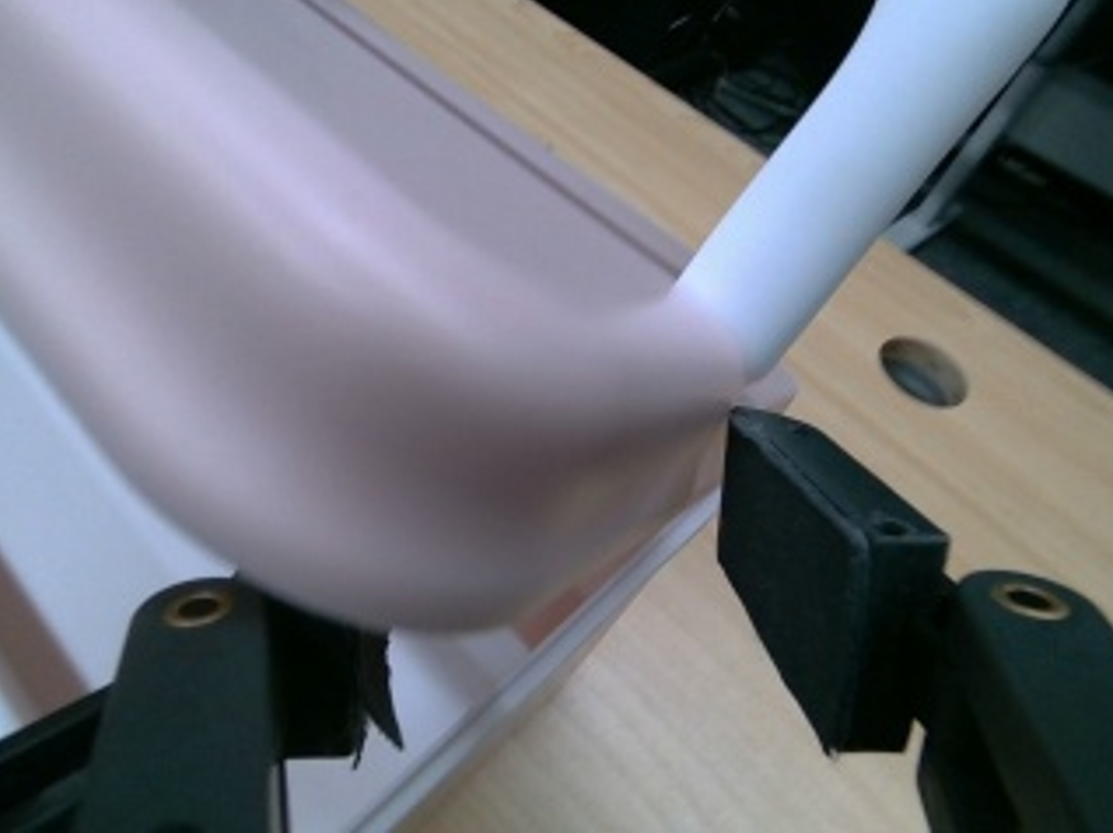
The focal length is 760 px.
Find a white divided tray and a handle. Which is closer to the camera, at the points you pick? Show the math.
White divided tray: at (19, 540), depth ≈ 16.8 cm
Handle: at (761, 243), depth ≈ 9.7 cm
Compare the depths: 9.7 < 16.8
Closer: handle
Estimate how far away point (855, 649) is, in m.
0.071
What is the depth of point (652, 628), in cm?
29.3
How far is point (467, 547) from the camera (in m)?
0.081
